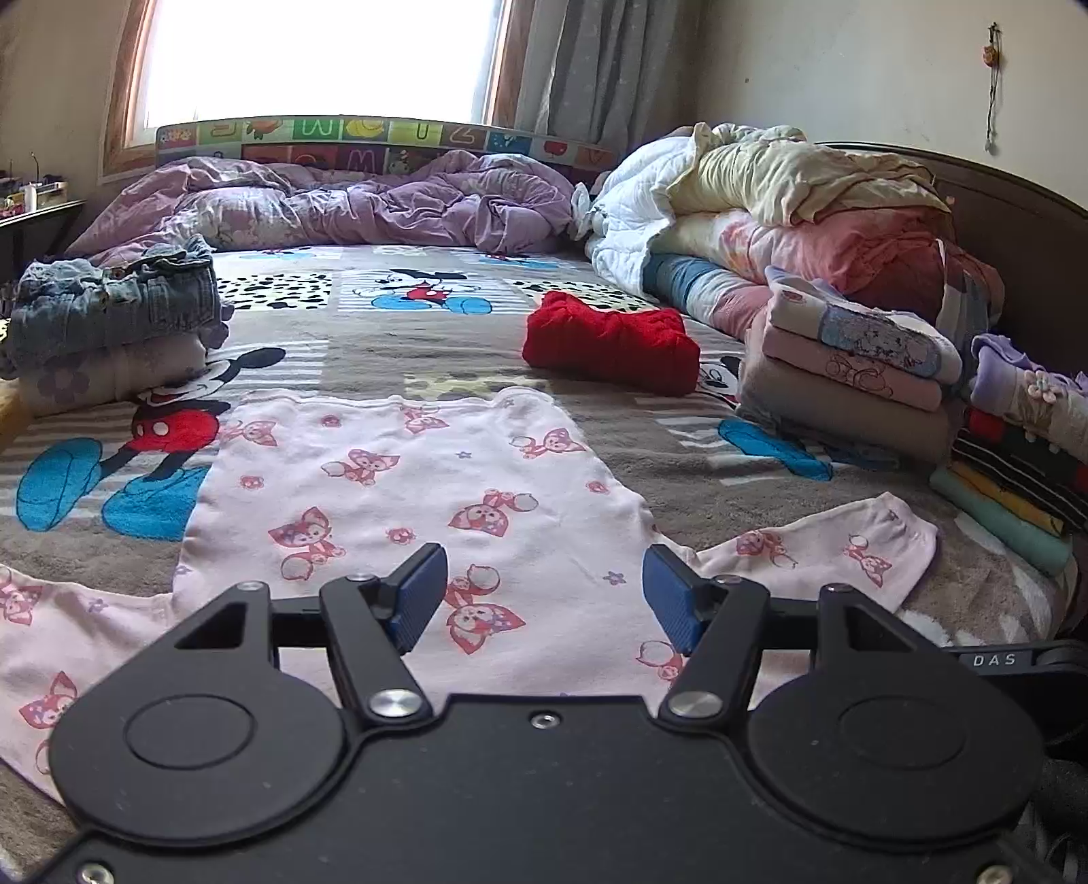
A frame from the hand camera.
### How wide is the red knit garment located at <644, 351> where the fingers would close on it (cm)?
8 cm

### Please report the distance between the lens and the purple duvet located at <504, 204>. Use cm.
138 cm

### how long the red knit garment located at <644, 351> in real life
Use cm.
18 cm

